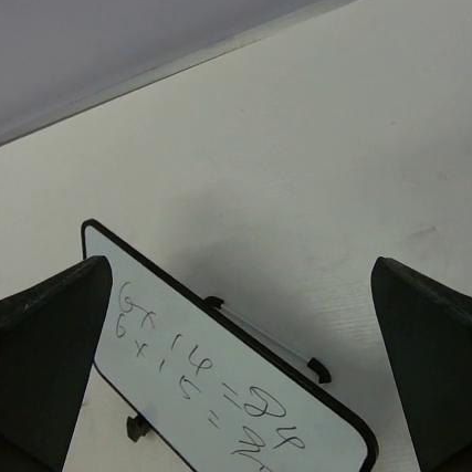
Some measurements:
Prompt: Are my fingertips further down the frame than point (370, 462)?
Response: no

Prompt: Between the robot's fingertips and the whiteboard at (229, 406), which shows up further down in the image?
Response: the whiteboard at (229, 406)

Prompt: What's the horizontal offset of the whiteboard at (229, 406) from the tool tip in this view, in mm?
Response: left 6 millimetres

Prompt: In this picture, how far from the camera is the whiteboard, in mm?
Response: 335 millimetres

